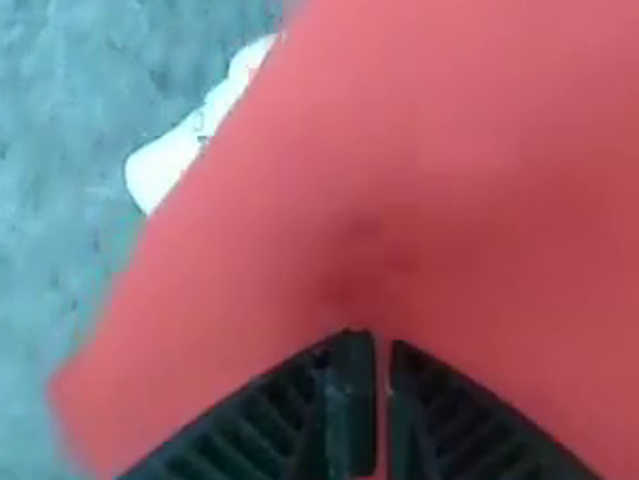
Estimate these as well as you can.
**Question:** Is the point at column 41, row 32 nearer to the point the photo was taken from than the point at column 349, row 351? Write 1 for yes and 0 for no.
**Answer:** 0

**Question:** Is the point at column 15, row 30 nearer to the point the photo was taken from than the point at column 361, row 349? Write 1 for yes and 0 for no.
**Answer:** 0

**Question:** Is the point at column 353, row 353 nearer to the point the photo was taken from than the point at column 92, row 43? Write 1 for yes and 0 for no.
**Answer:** 1

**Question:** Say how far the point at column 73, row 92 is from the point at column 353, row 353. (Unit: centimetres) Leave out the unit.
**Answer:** 7.5

